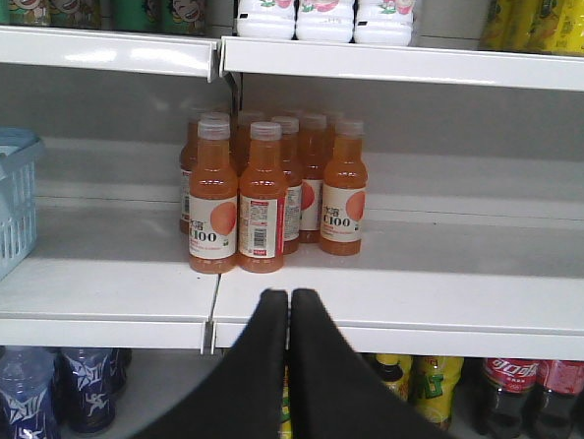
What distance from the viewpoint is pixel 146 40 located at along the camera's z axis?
0.435 meters

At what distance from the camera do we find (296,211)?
0.708 m

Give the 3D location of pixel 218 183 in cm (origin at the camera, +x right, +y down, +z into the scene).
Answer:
(-9.3, -4.5, 61.3)

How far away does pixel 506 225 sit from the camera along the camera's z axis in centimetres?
89.9

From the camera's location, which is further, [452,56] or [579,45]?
[579,45]

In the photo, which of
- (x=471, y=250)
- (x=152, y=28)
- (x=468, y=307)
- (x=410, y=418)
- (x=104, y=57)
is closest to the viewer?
(x=410, y=418)

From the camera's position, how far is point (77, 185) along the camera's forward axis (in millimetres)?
843

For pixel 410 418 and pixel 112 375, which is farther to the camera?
pixel 112 375

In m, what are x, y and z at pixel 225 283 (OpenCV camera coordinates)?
(-0.086, 0.083, 0.630)

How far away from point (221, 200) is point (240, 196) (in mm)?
30

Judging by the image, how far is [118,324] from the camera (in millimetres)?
541

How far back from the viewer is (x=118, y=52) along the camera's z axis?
0.436 m

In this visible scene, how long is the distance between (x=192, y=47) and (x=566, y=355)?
0.541m

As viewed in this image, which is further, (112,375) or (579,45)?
(112,375)

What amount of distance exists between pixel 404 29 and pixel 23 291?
1.736 ft

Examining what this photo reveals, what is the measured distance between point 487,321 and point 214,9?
1.954ft

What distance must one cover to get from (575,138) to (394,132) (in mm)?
317

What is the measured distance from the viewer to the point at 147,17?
69.8 cm

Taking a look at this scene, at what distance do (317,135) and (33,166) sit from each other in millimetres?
387

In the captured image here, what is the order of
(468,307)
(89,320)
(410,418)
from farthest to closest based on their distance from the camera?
(468,307) → (89,320) → (410,418)

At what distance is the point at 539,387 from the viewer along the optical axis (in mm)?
784

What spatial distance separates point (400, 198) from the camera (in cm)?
88.1

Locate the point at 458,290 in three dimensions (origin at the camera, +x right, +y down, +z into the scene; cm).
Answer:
(22.1, 9.5, 65.4)
